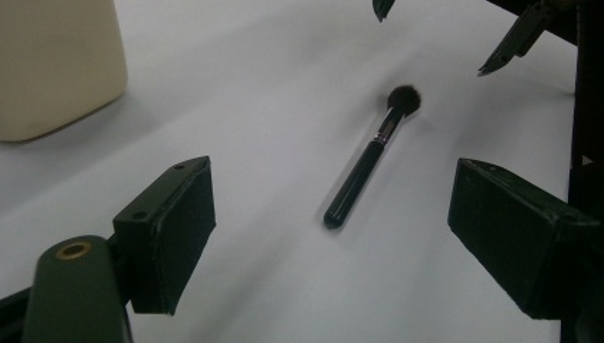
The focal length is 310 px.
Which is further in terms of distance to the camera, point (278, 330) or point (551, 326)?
point (551, 326)

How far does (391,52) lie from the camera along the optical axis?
0.322m

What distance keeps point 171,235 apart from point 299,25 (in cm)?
29.0

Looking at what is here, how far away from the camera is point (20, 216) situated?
0.144m

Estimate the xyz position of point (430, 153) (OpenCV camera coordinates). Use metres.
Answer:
(0.100, -0.014, 0.243)

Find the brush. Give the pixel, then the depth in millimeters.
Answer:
(363,167), 204 millimeters

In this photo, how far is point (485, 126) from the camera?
0.284m

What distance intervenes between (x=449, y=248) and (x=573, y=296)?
131mm

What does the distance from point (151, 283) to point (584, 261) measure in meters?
0.092

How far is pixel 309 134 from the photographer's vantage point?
22.3 centimetres

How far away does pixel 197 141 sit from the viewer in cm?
19.5

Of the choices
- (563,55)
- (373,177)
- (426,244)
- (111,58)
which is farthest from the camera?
(563,55)

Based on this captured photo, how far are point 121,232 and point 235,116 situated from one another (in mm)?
160

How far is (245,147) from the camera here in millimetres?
201

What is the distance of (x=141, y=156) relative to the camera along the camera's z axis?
7.05 inches

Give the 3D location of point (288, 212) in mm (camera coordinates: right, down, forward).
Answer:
(-8, 24, 181)

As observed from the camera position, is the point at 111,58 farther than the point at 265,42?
No

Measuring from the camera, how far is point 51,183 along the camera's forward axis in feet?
0.514

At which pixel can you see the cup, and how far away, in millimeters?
(53, 64), 146 millimeters
